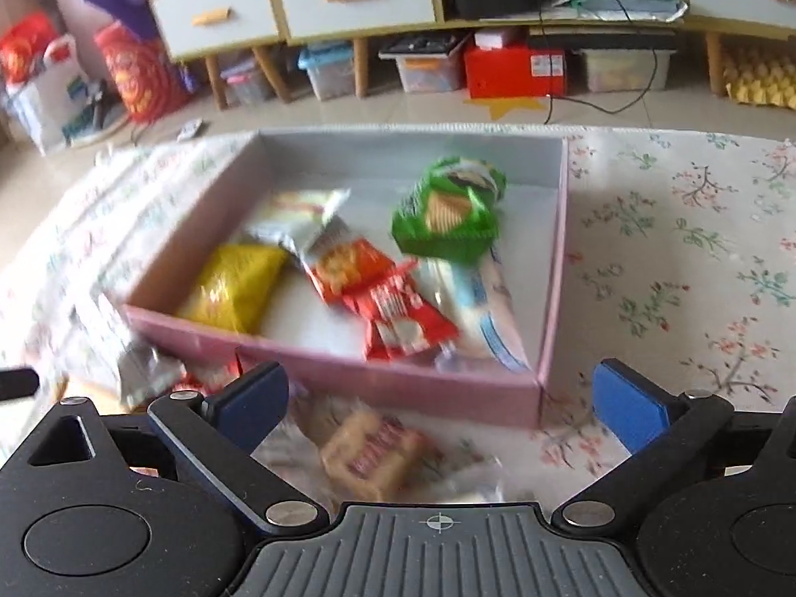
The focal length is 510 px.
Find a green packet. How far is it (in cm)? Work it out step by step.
Pixel: (446, 218)
Endpoints: (403, 201), (496, 216)
Apparent size = √((496 - 403)² + (216 - 201)²) = 94 px
Actual size ≈ 5.1 cm
Distance from the camera = focal length × actual size / apparent size = 510 × 5.1 / 94 = 27.7 cm
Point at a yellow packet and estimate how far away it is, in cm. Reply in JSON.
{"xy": [239, 276], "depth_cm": 30.2}
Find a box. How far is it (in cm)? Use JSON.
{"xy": [533, 208], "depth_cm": 35.3}
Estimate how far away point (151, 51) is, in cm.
127.5
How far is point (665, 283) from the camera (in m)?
0.292
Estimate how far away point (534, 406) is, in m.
0.218
